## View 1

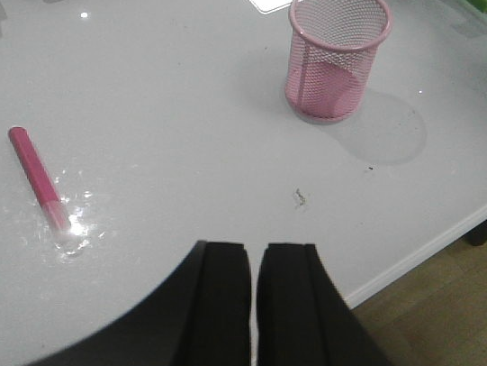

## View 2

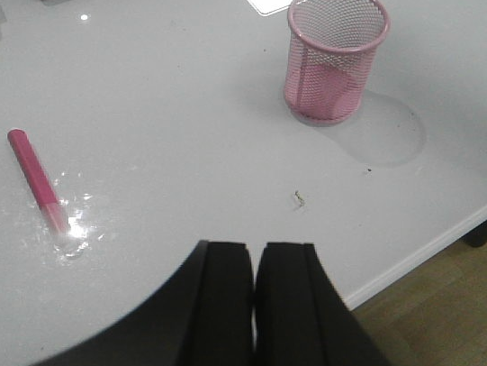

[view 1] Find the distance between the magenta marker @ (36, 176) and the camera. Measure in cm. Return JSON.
{"answer_cm": 39.8}

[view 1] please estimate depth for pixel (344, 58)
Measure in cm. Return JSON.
{"answer_cm": 36.5}

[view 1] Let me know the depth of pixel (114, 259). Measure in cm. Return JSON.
{"answer_cm": 37.1}

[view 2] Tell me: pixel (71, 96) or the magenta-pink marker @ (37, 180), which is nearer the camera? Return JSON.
{"answer": "magenta-pink marker @ (37, 180)"}

